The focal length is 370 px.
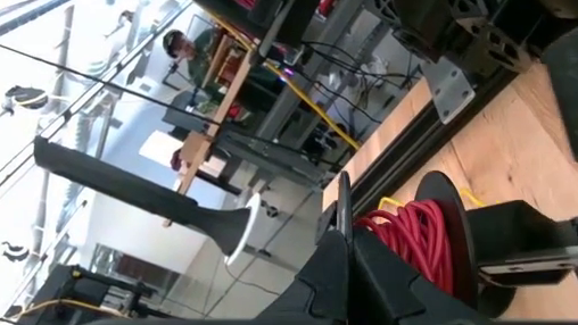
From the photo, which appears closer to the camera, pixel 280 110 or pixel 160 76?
pixel 280 110

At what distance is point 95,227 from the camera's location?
4.517 m

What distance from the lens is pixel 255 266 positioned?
3621 millimetres

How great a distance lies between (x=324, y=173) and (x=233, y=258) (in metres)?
1.125

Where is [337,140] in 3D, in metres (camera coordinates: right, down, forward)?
(0.400, -0.179, 3.010)

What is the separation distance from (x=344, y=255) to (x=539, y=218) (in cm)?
10.9

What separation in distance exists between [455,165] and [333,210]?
250 millimetres

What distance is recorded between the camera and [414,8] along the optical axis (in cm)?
34.3

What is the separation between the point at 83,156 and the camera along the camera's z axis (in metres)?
1.760

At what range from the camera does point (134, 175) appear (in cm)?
180.2

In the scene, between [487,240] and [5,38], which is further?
[5,38]

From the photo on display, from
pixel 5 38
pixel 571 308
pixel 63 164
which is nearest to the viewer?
pixel 571 308

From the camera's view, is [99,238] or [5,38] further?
[99,238]

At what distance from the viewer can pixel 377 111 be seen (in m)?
2.587

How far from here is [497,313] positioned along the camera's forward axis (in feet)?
0.909

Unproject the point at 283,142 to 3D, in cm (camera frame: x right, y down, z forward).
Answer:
(-3.1, -14.2, 269.8)

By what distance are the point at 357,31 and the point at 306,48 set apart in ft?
4.452

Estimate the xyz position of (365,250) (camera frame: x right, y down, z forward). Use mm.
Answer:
(18, 21, 85)

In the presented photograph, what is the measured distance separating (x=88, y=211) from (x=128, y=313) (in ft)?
8.460

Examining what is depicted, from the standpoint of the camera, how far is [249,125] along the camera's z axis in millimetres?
2631

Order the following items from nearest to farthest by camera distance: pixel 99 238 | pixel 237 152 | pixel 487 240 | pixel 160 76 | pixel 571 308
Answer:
1. pixel 487 240
2. pixel 571 308
3. pixel 237 152
4. pixel 99 238
5. pixel 160 76

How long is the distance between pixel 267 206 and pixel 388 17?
11.839ft

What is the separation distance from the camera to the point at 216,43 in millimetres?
2203
